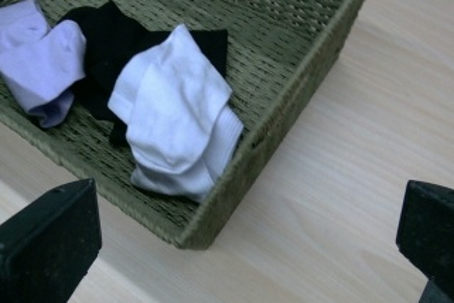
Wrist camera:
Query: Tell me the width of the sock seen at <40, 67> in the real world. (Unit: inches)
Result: 2.9 in
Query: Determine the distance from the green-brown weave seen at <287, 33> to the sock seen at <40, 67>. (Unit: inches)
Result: 10.5 in
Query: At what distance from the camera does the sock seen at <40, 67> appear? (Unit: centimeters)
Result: 31.3 cm
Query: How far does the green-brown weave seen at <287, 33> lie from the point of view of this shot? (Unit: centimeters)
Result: 34.5 cm
